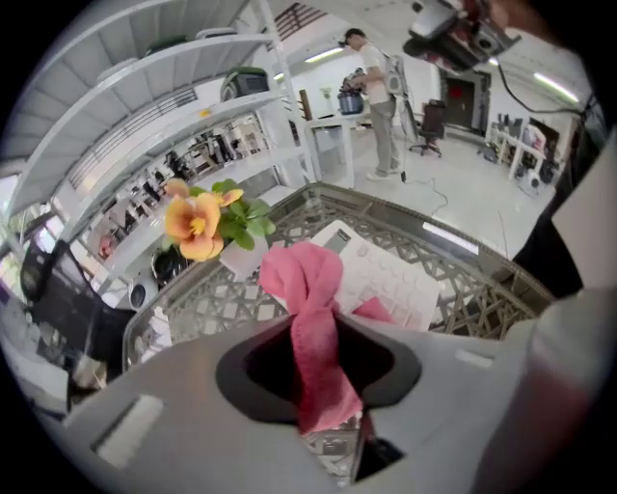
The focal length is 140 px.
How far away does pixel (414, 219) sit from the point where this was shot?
Approximately 214 millimeters
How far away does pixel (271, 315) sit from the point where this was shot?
Approximately 172 millimeters
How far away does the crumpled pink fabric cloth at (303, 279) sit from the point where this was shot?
Approximately 121 millimeters
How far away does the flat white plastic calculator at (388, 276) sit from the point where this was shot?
Approximately 140 millimeters
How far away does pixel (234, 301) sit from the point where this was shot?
Approximately 195 millimeters
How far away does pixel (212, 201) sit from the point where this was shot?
Approximately 103 millimeters
